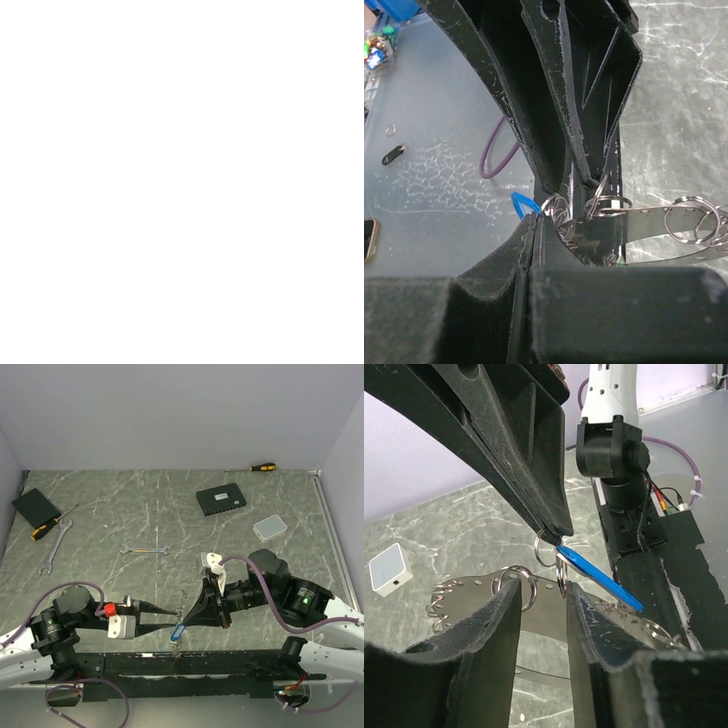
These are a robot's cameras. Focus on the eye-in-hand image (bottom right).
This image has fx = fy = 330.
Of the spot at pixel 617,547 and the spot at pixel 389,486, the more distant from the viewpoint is the spot at pixel 389,486.
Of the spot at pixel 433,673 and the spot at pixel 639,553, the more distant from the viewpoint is the spot at pixel 639,553.
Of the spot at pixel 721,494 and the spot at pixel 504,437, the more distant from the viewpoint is the spot at pixel 721,494.
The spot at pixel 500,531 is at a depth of 602 mm.
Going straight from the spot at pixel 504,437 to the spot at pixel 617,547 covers 351 mm.
